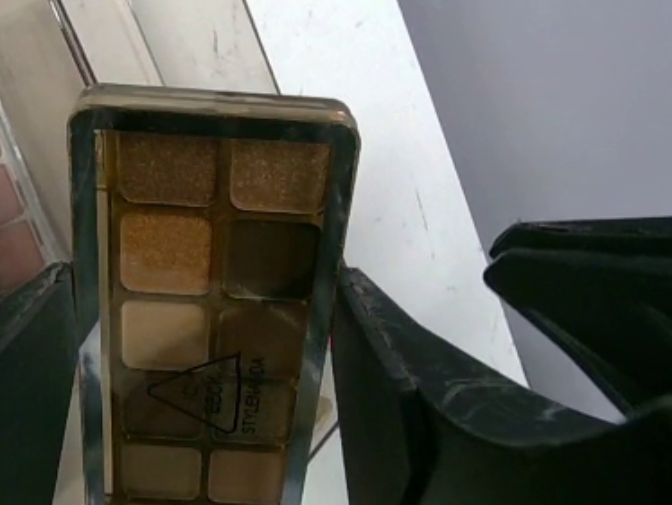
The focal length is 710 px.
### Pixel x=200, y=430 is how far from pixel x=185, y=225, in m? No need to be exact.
Around 0.05 m.

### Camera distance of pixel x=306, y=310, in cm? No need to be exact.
I'd estimate 14 cm.

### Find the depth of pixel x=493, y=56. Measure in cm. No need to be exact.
Around 48 cm.

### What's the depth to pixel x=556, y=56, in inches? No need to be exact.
It's about 18 in away.

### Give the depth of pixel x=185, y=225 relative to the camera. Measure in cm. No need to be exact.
13 cm or so.

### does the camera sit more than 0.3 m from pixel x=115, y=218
no

